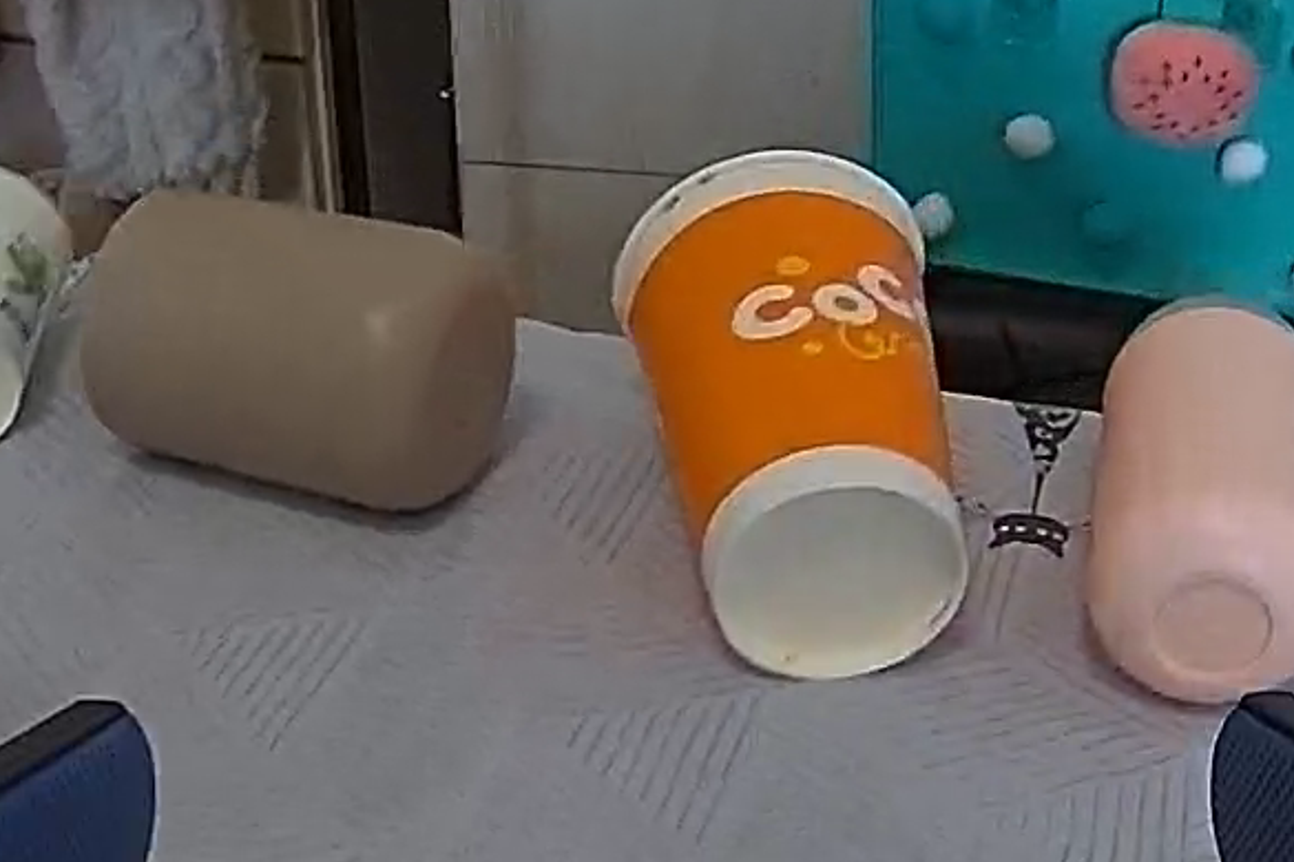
[request] To fill a windowsill from end to end, which would you need a greater number of, the orange paper cup or the teal bag @ (x=1104, y=91)?
[reply] the orange paper cup
[request] The left gripper takes the orange paper cup and the right gripper takes the teal bag @ (x=1104, y=91), both held across their width. Which gripper is opened further, left arm or right arm?
[reply] right arm
